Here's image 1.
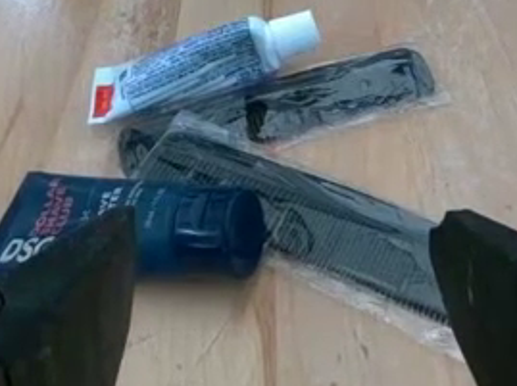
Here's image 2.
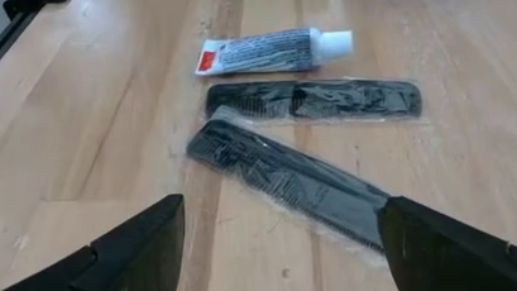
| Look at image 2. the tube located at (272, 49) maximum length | 10 centimetres. |
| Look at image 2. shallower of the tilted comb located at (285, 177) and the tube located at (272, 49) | The tilted comb. |
